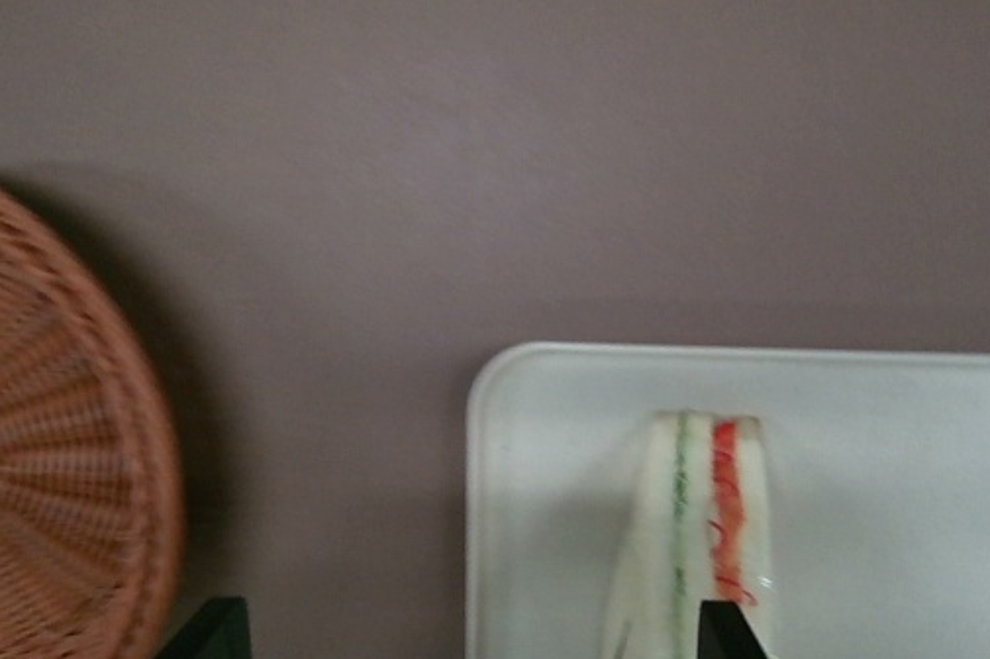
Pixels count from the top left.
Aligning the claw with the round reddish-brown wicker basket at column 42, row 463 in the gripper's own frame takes 22.0 centimeters left and 2.6 centimeters down.
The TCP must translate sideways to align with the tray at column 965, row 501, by 21.3 centimeters right.
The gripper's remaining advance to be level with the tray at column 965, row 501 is 18.2 centimeters.
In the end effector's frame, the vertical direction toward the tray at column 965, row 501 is down.
